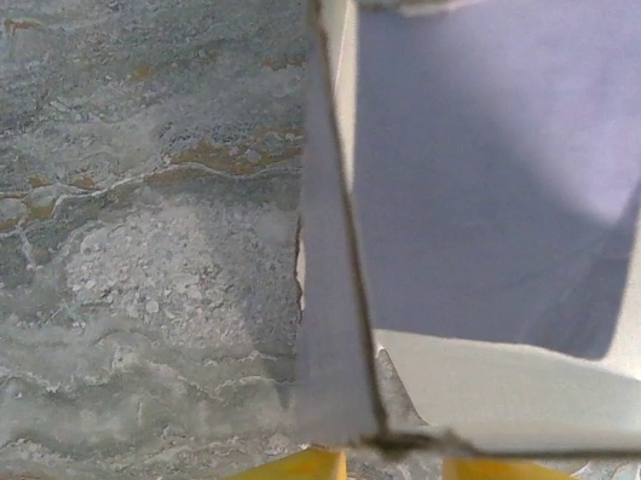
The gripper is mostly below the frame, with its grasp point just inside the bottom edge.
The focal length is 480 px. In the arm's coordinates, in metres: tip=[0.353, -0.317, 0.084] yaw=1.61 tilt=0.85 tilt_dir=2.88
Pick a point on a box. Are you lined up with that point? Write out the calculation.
Box: pixel (501, 181)
Going straight down, the gripper lands at: (329, 469)
Gap right in the image ≈ 0.069 m
Gap up in the image ≈ 0.114 m
Image right, in the arm's axes = (cos(yaw), sin(yaw)) = (cos(1.61), sin(1.61)) = (-0.039, 0.999)
Image up, in the arm's axes = (-sin(yaw), cos(yaw)) = (-0.999, -0.039)
Move = gap right × image right + gap up × image up = 0.069 × (-0.039, 0.999) + 0.114 × (-0.999, -0.039) = (-0.117, 0.064) m
New position = tip + move = (0.353, -0.317) + (-0.117, 0.064) = (0.236, -0.253) m
Distance to move = √((-0.117)² + 0.064²) = 0.133 m
Lined up (within 0.02 m)? 0.133 ≥ 0.02, so no
